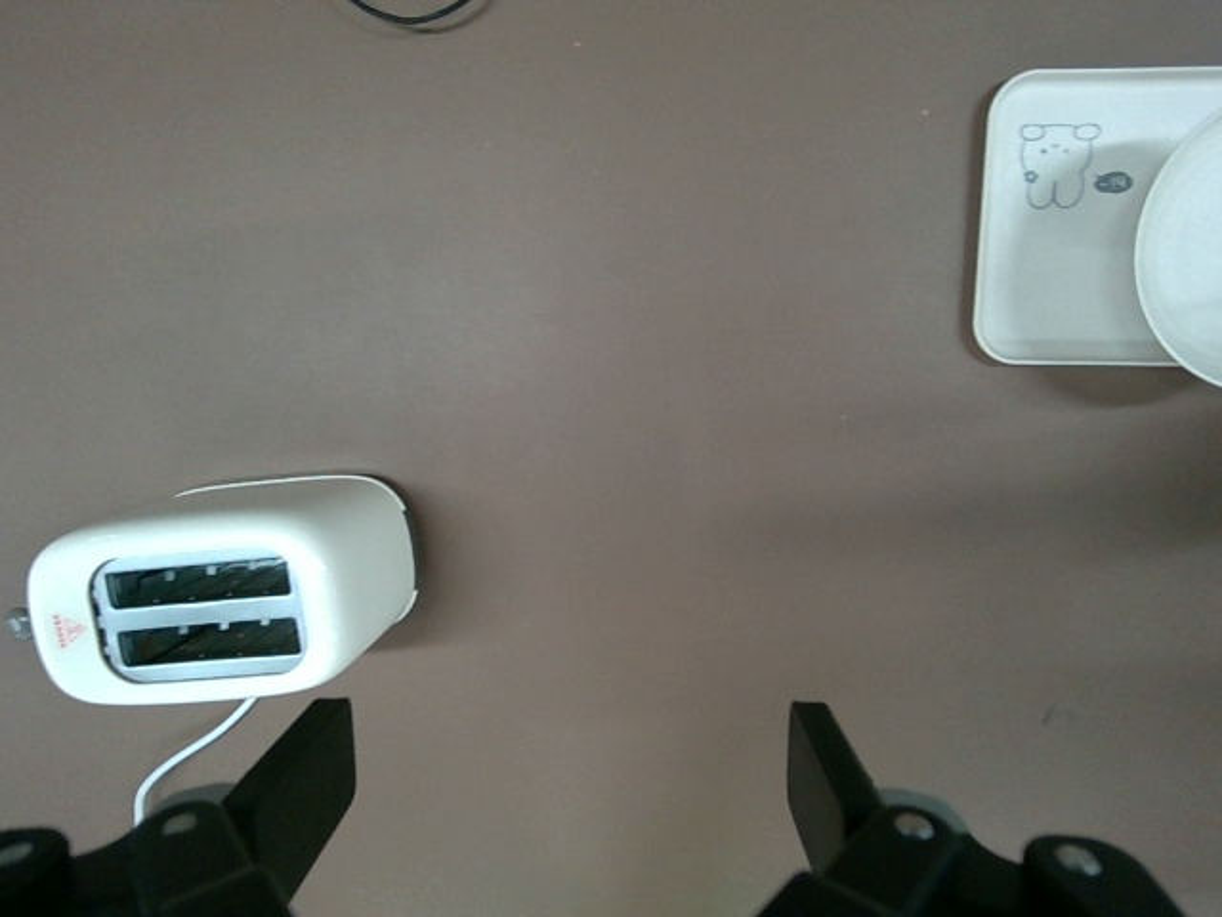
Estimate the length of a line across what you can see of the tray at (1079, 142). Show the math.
True span: about 22.0 cm
Edge pixels: (1087, 364), (1106, 72)
Span in pixels = sqrt((1106 - 1087)^2 + (364 - 72)^2) = 293 px
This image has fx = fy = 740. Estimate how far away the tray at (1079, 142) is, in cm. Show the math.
Distance from the camera = focal length * true span / span in pixels = 740 * 22.0 / 293 = 55.6 cm
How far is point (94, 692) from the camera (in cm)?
51.3
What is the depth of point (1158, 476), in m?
0.602
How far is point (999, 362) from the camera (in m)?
0.596
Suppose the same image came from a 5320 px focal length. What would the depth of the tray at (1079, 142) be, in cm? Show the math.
Distance from the camera = focal length * true span / span in pixels = 5320 * 22.0 / 293 = 399.5 cm
